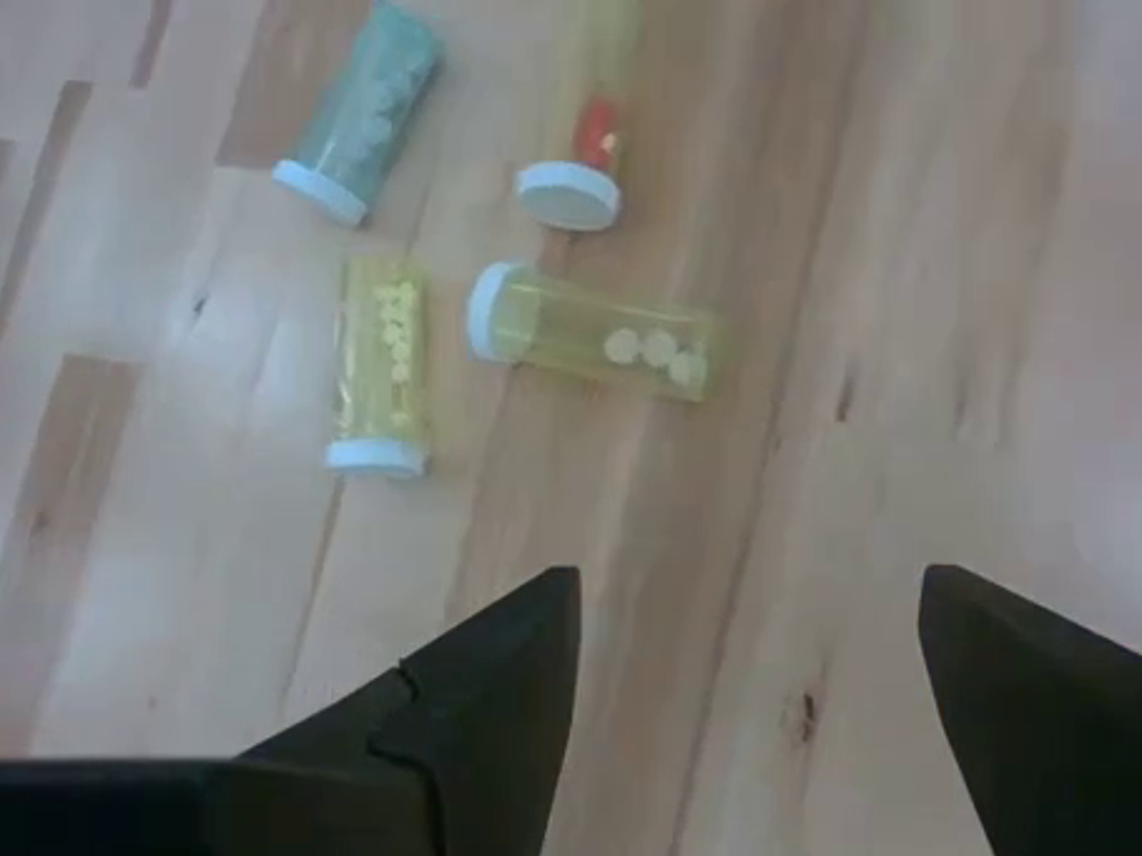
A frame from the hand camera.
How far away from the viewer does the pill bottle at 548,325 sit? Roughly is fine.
21 cm
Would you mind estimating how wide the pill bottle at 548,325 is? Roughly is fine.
2 cm
